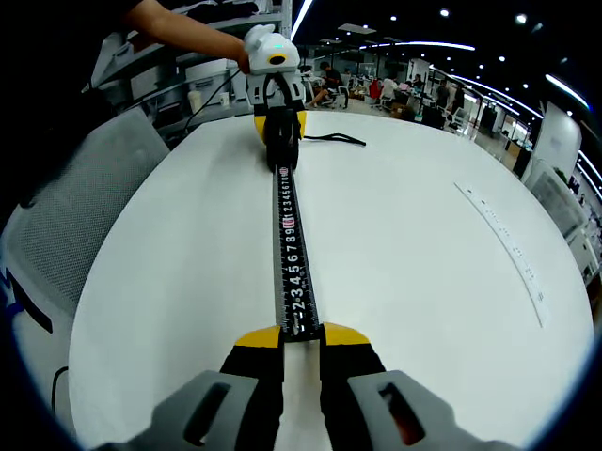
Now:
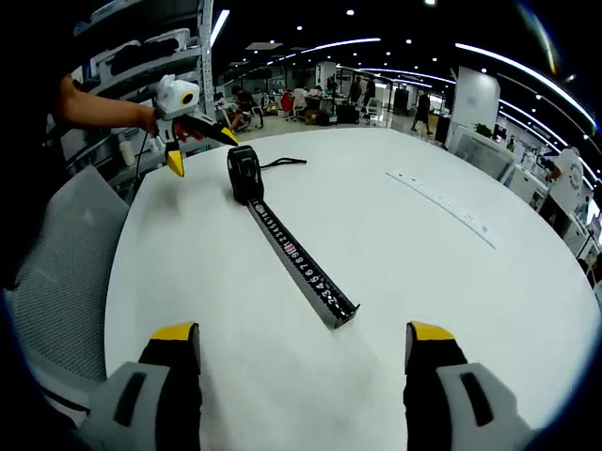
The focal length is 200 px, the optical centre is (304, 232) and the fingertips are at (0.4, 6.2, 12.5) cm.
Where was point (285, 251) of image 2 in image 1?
[281, 223]
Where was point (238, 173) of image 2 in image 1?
[269, 131]
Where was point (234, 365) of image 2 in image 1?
[170, 331]
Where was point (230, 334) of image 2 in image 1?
[187, 304]
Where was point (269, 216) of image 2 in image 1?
[288, 181]
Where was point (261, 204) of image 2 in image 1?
[288, 168]
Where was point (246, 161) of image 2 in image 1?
[282, 120]
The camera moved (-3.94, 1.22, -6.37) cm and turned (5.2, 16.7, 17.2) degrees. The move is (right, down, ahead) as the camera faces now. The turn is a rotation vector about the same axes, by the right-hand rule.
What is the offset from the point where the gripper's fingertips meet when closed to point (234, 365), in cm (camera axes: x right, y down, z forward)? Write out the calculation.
Match in image 1: (170, 331)
Lens distortion: too large to triangulate
Estimated depth ≈ 13.3 cm
Right of the camera ≈ -5.9 cm
Down from the camera ≈ 11.3 cm
From the fingertips = (right, down, depth) − fingertips = (-5.9, 11.3, 13.3) − (0.4, 6.2, 12.5) = (-6.3, 5.1, 0.8) cm
Between the fingers? no
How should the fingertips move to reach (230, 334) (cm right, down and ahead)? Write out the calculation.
Match in image 1: (187, 304)
Lens distortion: too large to triangulate
Estimated depth ≈ 15.6 cm
Right of the camera ≈ -6.7 cm
Down from the camera ≈ 9.3 cm
From the fingertips = (right, down, depth) − fingertips = (-6.7, 9.3, 15.6) − (0.4, 6.2, 12.5) = (-7.1, 3.1, 3.1) cm
Between the fingers? no
